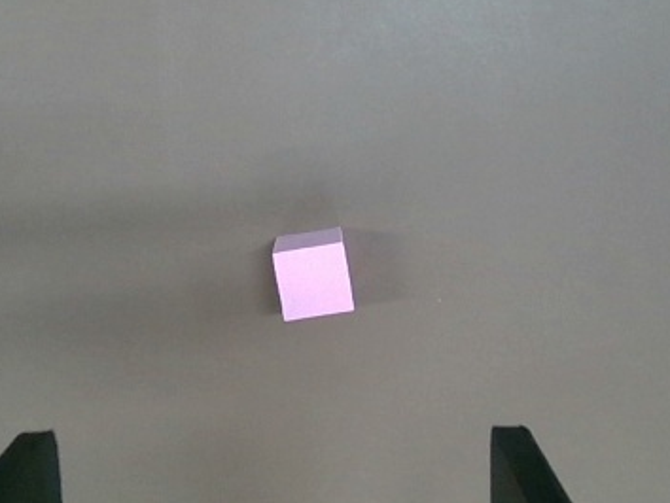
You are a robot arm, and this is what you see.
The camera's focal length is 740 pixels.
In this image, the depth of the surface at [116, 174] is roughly 25.9 inches.
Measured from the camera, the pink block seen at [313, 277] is 24.3 inches away.
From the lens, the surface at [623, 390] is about 27.7 inches away.
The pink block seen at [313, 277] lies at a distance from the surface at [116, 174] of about 8.1 inches.
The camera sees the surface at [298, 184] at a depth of 26.0 inches.
